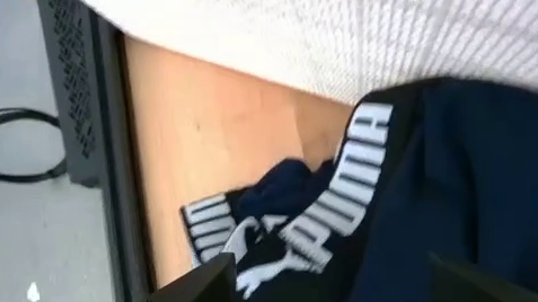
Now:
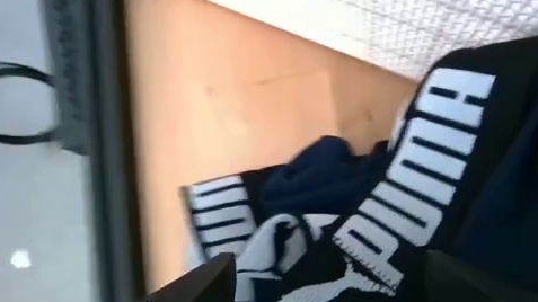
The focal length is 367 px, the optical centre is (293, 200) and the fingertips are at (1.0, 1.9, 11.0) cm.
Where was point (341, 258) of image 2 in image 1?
[283, 247]
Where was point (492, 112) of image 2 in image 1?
[392, 132]
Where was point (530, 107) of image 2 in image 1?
[412, 128]
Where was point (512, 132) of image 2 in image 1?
[403, 147]
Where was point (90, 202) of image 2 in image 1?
[104, 230]
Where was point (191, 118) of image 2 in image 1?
[184, 151]
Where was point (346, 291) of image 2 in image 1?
[284, 270]
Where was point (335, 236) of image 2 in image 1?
[282, 231]
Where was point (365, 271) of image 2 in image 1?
[301, 255]
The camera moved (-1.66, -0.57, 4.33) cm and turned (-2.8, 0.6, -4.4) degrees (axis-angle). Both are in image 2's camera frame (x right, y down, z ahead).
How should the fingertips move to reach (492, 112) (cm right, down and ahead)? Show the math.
Match in image 1: (392, 132)
Lens distortion: small
Without the rotation = (392, 132) rotated by (2.8, -0.6, 4.4) degrees = (394, 121)
Parallax in x = 394 - 492 = -98 px
Pixels from centre = 394 - 293 = 101 px
Depth = (focal length * move right - pixels from centre * move ahead) / parallax = (367 * (-1.66) - 101 * 4.33) / (-98) = (-609.22 - 437.33) / (-98) = -1046.55 / (-98) = 10.7 cm
Right of the camera = (x - centre x) * depth / focal length = (492 - 293) * 10.7 / 367 = 5.8 cm
Down from the camera = (y - centre y) * depth / focal length = (112 - 200) * 10.7 / 367 = -2.6 cm
Offset = (right, down, depth) - fingertips = (5.8, -2.6, 10.7) - (1.0, 1.9, 11.0) = (4.8, -4.5, -0.3) cm
Would the fingertips close on that exact spot? no
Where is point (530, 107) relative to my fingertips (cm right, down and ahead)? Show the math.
Match in image 1: (412, 128)
Lens distortion: small
Without the rotation = (412, 128) rotated by (2.8, -0.6, 4.4) degrees = (415, 119)
Parallax in x = 415 - 530 = -115 px
Pixels from centre = 415 - 293 = 122 px
Depth = (focal length * move right - pixels from centre * move ahead) / parallax = (367 * (-1.66) - 122 * 4.33) / (-115) = (-609.22 - 528.26) / (-115) = -1137.48 / (-115) = 9.9 cm
Right of the camera = (x - centre x) * depth / focal length = (530 - 293) * 9.9 / 367 = 6.4 cm
Down from the camera = (y - centre y) * depth / focal length = (107 - 200) * 9.9 / 367 = -2.5 cm
Offset = (right, down, depth) - fingertips = (6.4, -2.5, 9.9) - (1.0, 1.9, 11.0) = (5.4, -4.4, -1.1) cm
Would the fingertips close on that exact spot? no
